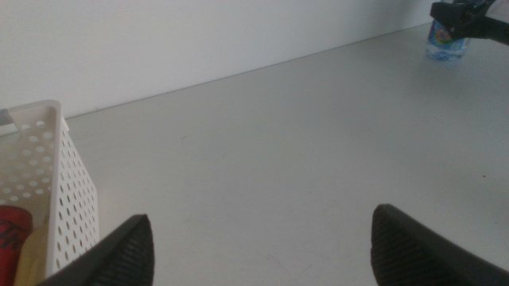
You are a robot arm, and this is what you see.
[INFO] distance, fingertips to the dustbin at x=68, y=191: 30.4 cm
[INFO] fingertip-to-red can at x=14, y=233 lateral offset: left by 25.7 cm
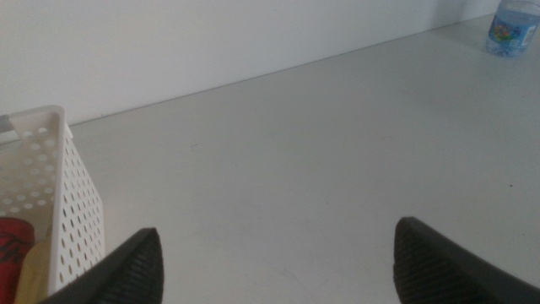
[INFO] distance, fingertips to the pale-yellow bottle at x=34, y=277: 32.4 cm
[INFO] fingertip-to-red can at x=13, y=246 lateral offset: left by 25.8 cm
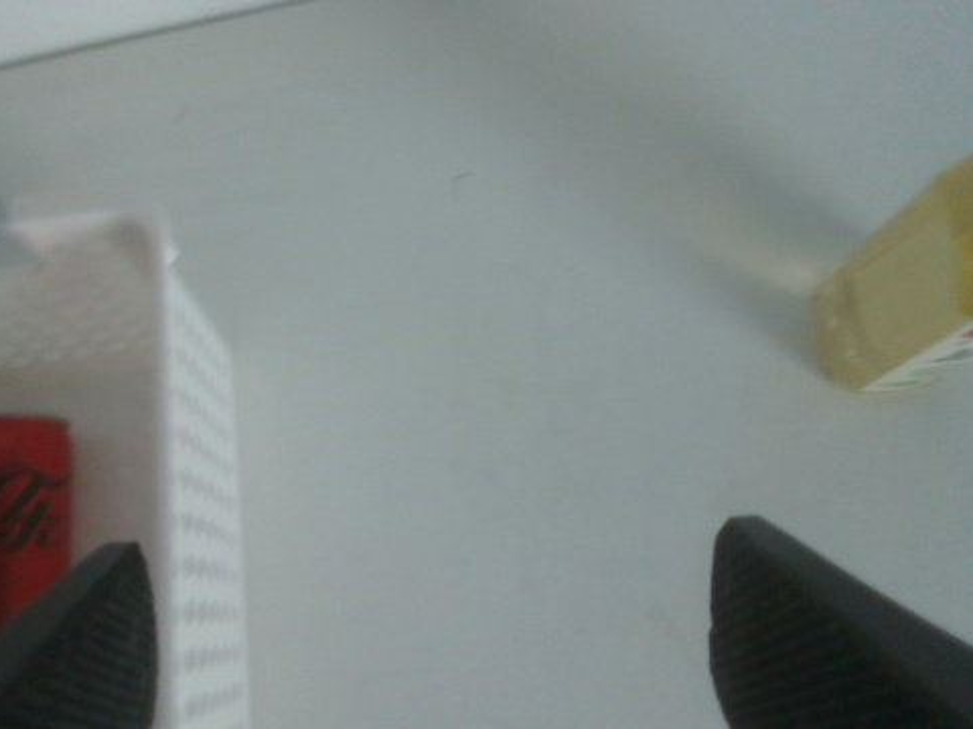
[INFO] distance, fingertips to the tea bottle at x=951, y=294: 27.1 cm
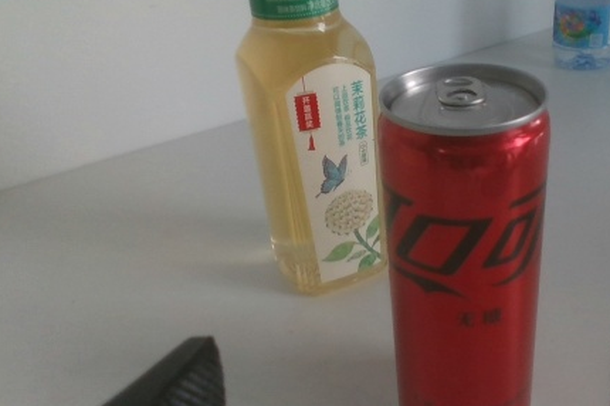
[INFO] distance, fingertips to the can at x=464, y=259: 9.2 cm
